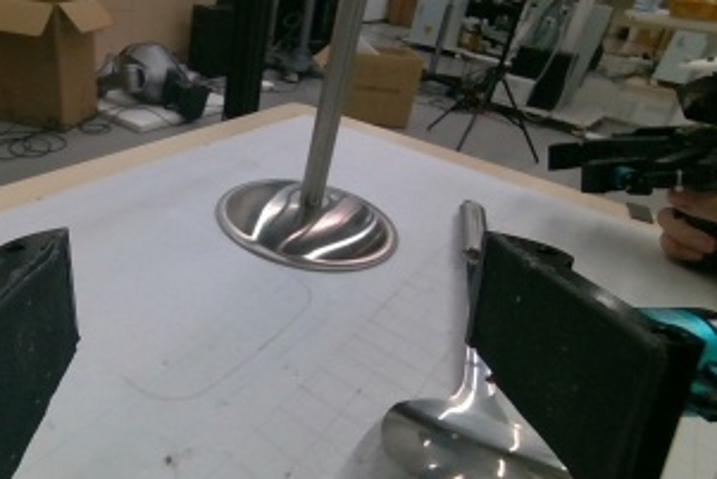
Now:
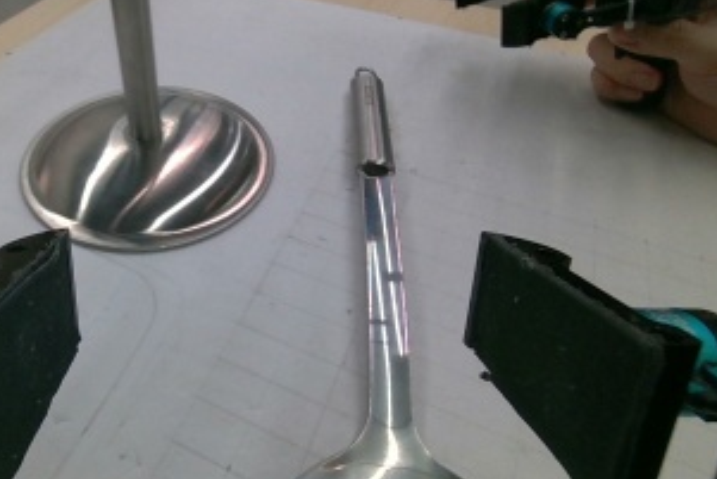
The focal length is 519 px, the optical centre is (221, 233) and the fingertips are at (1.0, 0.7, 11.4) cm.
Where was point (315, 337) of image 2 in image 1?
[424, 339]
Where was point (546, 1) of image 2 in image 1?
[615, 165]
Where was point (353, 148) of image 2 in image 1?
[459, 244]
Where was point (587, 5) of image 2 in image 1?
[646, 171]
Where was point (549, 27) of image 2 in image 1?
[617, 181]
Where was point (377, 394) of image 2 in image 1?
[470, 372]
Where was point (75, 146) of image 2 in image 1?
[254, 199]
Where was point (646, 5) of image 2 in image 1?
[693, 178]
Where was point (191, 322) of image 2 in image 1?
[335, 312]
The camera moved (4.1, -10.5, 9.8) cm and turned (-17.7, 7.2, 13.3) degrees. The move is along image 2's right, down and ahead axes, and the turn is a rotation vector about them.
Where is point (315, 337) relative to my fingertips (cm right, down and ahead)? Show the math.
Match in image 1: (424, 339)
Lens distortion: small
With the camera's turn undone = (424, 339) rotated by (17.7, -7.2, -13.3) degrees = (351, 137)
Disparity in y = 137 - 337 = -200 px
Pixels from centre = 137 - 233 = -96 px
Depth = (focal length · move down - pixels from centre · move ahead) / disparity = (519 · (-10.5) - (-96) · 9.8) / (-200) = (-5449.5 - (-940.8)) / (-200) = -4508.7 / (-200) = 22.5 cm
Right of the camera = (x - centre x) · depth / focal length = (315 - 221) · 22.5 / 519 = 4.1 cm
Down from the camera = (y - centre y) · depth / focal length = (337 - 233) · 22.5 / 519 = 4.5 cm
From the fingertips = (right, down, depth) - fingertips = (4.1, 4.5, 22.5) - (1.0, 0.7, 11.4) = (3.1, 3.8, 11.1) cm
Is that point where the fingertips would close? no
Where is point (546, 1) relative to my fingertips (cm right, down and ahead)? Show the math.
Match in image 1: (615, 165)
Lens distortion: small
With the camera's turn undone = (615, 165) rotated by (17.7, -7.2, -13.3) degrees = (514, -85)
Disparity in y = -85 - 1 = -86 px
Pixels from centre = -85 - 233 = -318 px
Depth = (focal length · move down - pixels from centre · move ahead) / disparity = (519 · (-10.5) - (-318) · 9.8) / (-86) = (-5449.5 - (-3116.4)) / (-86) = -2333.1 / (-86) = 27.1 cm
Right of the camera ≈ 17.2 cm
Down from the camera ≈ -12.3 cm
From the fingertips = (right, down, depth) - fingertips = (17.2, -12.3, 27.1) - (1.0, 0.7, 11.4) = (16.2, -13.0, 15.7) cm
Is that point where the fingertips would close? no
